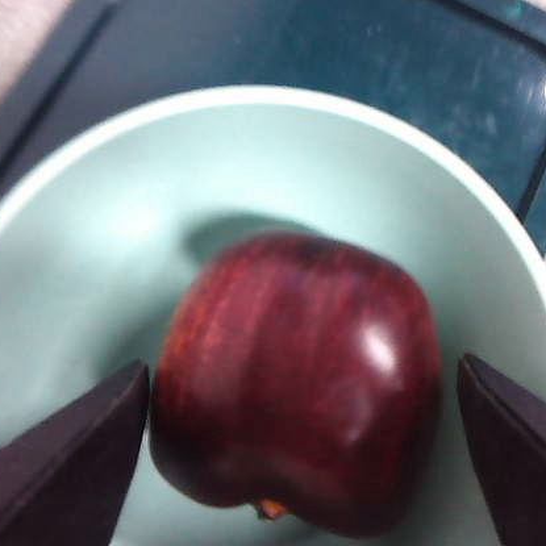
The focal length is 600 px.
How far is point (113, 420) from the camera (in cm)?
10.2
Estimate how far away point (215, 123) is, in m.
0.133
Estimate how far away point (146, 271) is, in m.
0.167
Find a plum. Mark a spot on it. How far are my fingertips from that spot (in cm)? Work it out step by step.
Where the fingertips would meet: at (310, 374), depth: about 12.3 cm
Plum: at (299, 382), depth: about 10.4 cm
Forward = object depth - fingertip depth = 10.4 - 12.3 = -1.9 cm
Right of the fingertips: about -0.2 cm
Down from the fingertips: about -0.3 cm
Straight-line distance = sqrt(forward^2 + right^2 + down^2) = sqrt((-1.9)^2 + (-0.2)^2 + (-0.3)^2) = 1.9 cm
